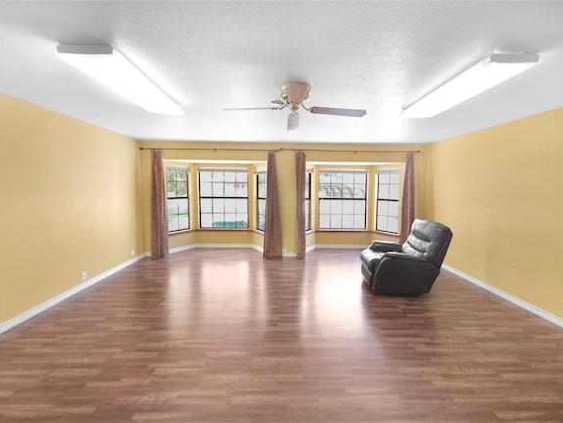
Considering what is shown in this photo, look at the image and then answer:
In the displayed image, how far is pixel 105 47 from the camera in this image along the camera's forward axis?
5.86 ft

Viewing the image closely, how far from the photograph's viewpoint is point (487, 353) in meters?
2.47

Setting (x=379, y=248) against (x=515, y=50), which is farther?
(x=379, y=248)

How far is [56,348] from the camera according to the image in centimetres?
253

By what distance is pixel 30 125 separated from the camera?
10.0ft

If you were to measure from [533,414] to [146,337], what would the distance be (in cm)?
328

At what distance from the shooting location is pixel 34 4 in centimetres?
143

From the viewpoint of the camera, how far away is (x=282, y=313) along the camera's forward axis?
3246mm

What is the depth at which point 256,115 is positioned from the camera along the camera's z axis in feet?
11.3

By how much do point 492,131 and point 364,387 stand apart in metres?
4.09

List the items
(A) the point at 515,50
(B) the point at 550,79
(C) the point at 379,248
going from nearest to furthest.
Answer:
(A) the point at 515,50 → (B) the point at 550,79 → (C) the point at 379,248

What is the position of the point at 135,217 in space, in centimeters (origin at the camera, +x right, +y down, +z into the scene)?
(-307, 12, 546)

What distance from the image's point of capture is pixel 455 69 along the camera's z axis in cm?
212

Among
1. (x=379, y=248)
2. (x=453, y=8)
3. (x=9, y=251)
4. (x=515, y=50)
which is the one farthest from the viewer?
(x=379, y=248)

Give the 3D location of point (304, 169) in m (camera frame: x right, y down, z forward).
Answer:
(0.50, -0.91, 5.73)

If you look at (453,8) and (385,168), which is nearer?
(453,8)

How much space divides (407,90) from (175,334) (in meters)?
3.43

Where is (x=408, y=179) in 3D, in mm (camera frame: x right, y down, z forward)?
(2731, -682, 5603)

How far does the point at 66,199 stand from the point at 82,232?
0.56 metres

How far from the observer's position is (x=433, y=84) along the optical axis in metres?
2.40

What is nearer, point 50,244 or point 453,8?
point 453,8

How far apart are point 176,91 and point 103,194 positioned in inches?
112

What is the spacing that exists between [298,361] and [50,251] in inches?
133
